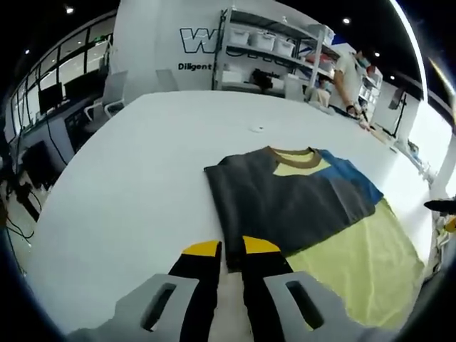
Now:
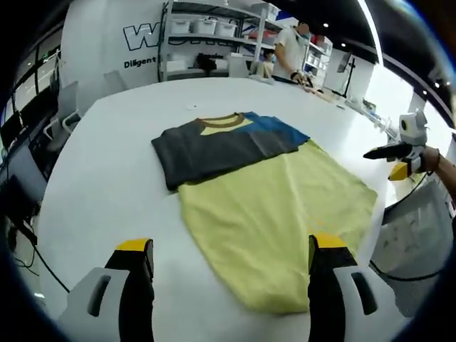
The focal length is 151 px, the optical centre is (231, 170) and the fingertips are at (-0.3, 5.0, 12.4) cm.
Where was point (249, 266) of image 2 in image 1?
out of view
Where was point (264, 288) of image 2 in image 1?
out of view
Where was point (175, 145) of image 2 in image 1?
[240, 182]
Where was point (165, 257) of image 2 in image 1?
out of view
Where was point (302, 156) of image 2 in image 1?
[378, 220]
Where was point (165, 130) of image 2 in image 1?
[226, 156]
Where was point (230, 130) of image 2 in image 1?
[308, 173]
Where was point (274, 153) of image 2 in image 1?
[357, 217]
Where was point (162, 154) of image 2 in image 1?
[220, 197]
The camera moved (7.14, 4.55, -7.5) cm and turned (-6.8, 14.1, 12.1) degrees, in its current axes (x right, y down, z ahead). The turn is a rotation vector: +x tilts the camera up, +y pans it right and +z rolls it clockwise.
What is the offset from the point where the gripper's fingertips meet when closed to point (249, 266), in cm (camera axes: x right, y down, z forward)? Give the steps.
In image 1: out of view, so can't triangulate
Depth ≈ 14.0 cm
Right of the camera ≈ 2.0 cm
Down from the camera ≈ 10.4 cm
From the fingertips = (right, down, depth) - fingertips = (2.0, 10.4, 14.0) - (-0.3, 5.0, 12.4) = (2.3, 5.4, 1.6) cm
Between the fingers? no
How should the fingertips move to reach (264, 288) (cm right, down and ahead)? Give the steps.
In image 1: out of view, so can't triangulate
Depth ≈ 12.0 cm
Right of the camera ≈ 3.5 cm
Down from the camera ≈ 12.3 cm
From the fingertips = (right, down, depth) - fingertips = (3.5, 12.3, 12.0) - (-0.3, 5.0, 12.4) = (3.8, 7.3, -0.4) cm
Between the fingers? no
